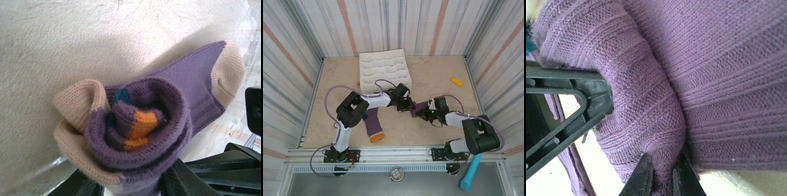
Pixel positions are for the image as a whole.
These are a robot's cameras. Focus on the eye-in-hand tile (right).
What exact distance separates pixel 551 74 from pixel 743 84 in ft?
0.251

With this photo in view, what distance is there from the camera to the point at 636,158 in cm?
9.1

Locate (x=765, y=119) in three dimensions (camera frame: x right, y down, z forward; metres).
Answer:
(0.036, 0.007, 0.070)

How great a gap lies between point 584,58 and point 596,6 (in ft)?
0.068

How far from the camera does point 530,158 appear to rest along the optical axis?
9.9cm

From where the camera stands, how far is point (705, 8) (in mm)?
74

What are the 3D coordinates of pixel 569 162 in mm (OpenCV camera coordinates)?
(-128, 94, 324)

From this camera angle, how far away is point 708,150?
91 millimetres

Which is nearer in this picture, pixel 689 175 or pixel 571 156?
pixel 689 175

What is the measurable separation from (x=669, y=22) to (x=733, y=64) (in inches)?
1.29

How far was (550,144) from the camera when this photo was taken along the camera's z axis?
100 millimetres

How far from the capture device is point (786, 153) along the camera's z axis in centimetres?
6.8

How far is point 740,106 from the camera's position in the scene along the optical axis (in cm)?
7.6

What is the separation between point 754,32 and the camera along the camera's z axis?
0.064 m

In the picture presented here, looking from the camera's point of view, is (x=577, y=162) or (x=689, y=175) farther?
(x=577, y=162)

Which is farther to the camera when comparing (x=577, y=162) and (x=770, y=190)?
(x=577, y=162)

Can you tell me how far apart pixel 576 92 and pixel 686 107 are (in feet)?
0.162
